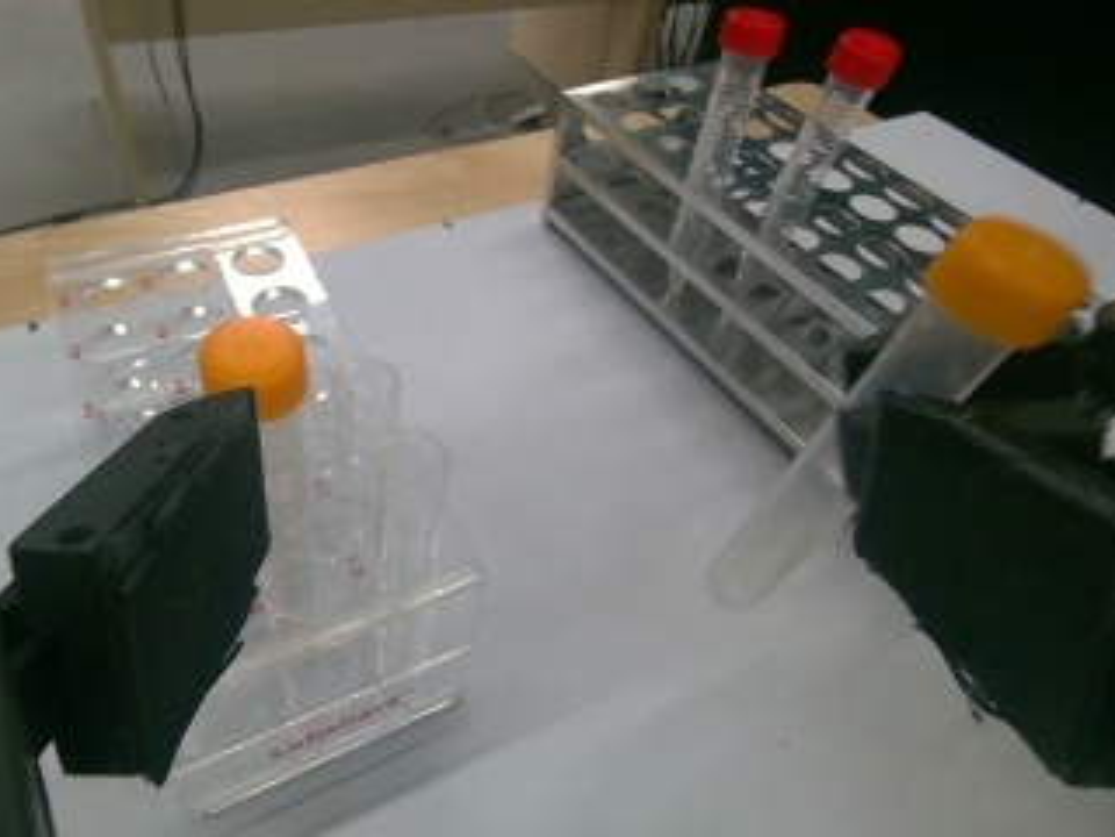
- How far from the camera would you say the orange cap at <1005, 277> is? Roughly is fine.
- approximately 0.12 meters
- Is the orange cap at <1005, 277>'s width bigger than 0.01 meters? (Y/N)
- Y
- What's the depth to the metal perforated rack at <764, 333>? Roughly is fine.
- approximately 0.30 meters
